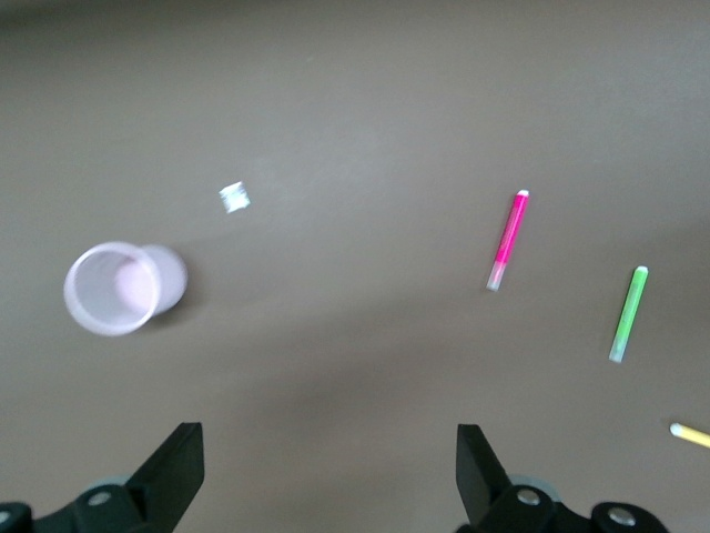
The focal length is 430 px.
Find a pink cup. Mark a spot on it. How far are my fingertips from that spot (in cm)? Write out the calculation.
Where the fingertips would meet: at (331, 434), depth ≈ 16.4 cm
Pink cup: at (108, 289), depth ≈ 49.5 cm
Ahead = object depth - fingertip depth = 49.5 - 16.4 = 33.1 cm
Right of the fingertips ≈ -28.0 cm
Down from the fingertips ≈ -4.1 cm
Distance = √(ahead² + right² + down²) = √(33.1² + (-28.0)² + (-4.1)²) = 43.5 cm
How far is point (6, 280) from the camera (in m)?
0.51
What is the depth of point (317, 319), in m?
0.55
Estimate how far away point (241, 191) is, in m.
0.52
